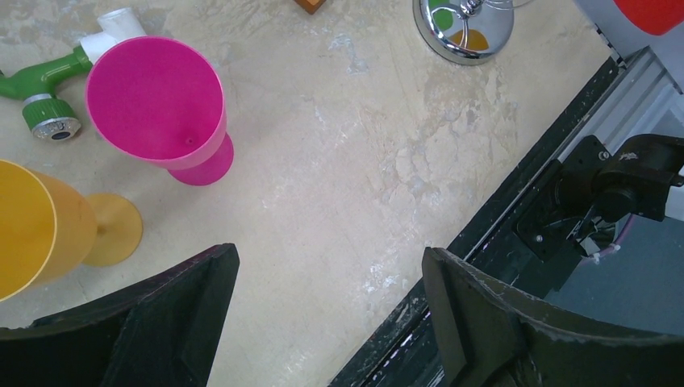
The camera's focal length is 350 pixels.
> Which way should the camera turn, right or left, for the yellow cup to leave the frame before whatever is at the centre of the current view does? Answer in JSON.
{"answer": "right"}
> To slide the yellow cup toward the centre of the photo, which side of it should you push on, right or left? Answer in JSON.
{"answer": "left"}
